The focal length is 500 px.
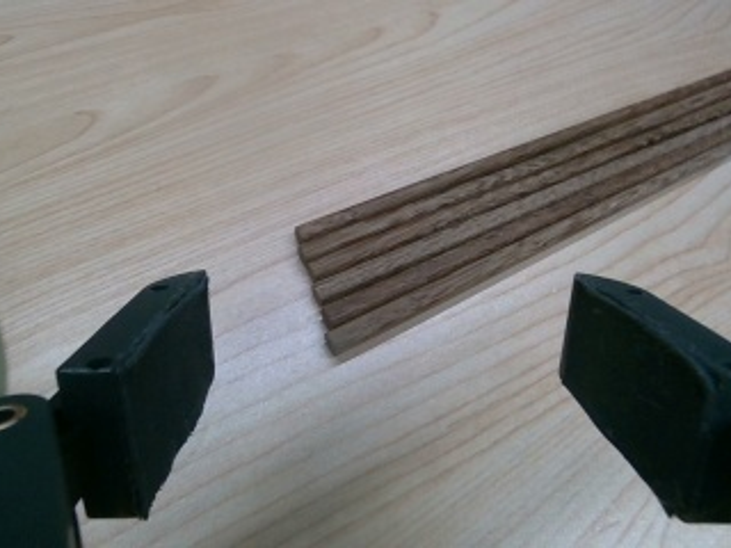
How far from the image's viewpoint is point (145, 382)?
69mm

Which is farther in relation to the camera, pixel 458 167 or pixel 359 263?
pixel 458 167

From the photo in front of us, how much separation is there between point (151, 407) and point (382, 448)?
0.258 ft

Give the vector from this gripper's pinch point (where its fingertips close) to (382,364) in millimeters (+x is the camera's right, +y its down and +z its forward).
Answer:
(2, 19, 34)

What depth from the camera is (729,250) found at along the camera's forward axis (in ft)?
0.613

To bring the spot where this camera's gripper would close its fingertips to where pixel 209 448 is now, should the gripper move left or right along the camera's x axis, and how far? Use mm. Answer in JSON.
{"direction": "left", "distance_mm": 45}

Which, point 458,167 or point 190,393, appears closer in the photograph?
point 190,393

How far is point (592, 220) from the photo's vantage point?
181 millimetres

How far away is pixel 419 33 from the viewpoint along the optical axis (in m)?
0.238

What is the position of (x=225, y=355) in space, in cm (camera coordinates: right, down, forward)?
(-4.1, 2.4, 14.3)

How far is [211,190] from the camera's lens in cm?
17.4

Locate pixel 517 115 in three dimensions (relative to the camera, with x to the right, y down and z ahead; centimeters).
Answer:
(6.4, -6.8, 21.4)

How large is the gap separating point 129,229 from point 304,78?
3.96 inches

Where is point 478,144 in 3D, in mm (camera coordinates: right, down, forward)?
(45, -52, 202)

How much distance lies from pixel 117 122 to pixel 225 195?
5.7 centimetres

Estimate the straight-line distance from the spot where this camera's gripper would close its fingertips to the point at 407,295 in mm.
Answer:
41

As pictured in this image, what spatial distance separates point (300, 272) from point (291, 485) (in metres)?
0.065

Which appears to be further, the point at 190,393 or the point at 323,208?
the point at 323,208

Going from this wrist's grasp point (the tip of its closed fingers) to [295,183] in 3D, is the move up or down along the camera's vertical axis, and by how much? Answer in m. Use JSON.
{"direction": "up", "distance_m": 0.041}

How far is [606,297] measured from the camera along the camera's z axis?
0.085 meters

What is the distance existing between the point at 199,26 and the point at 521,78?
0.149 metres

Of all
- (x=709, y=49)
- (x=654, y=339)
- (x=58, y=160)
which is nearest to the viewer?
(x=654, y=339)

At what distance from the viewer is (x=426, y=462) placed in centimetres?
13.4

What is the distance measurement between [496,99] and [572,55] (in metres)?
0.055

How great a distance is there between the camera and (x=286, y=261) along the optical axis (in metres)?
0.162

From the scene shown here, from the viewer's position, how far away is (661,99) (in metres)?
0.224

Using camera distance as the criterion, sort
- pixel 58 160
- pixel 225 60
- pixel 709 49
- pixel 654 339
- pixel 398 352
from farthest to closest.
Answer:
pixel 709 49 > pixel 225 60 > pixel 58 160 > pixel 398 352 > pixel 654 339
